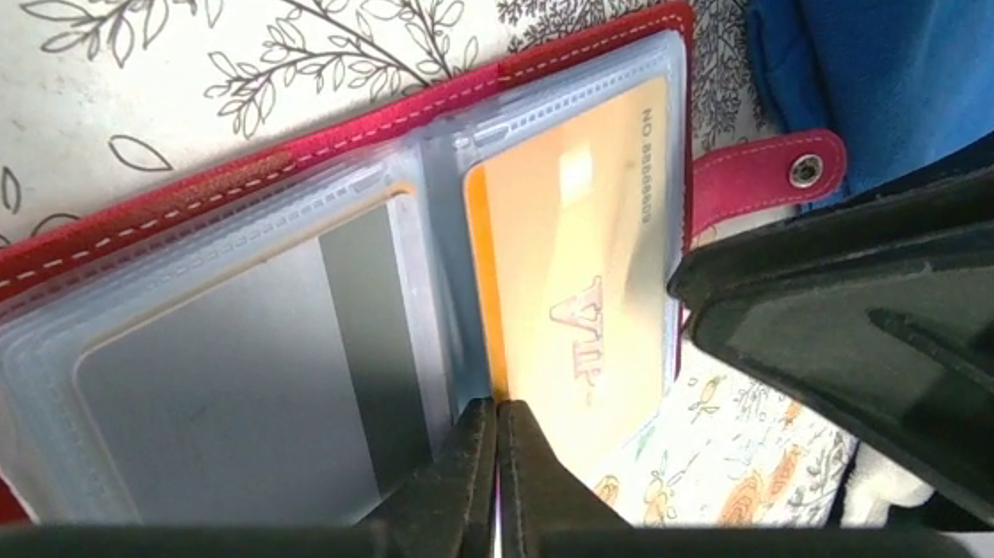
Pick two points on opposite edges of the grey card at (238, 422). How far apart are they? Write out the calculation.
Physical size ≈ 4.6 cm
Edges: (121, 479), (410, 341)
Apparent size = √((410 - 121)² + (479 - 341)²) = 320 px
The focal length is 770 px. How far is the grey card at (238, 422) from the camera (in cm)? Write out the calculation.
Depth = focal length · physical size / apparent size = 770 · 4.6 / 320 = 11.1 cm
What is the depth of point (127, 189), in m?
0.096
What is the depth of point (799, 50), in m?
0.196
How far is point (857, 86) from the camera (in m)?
0.198
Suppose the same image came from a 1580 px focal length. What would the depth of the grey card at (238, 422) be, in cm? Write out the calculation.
Depth = focal length · physical size / apparent size = 1580 · 4.6 / 320 = 22.7 cm
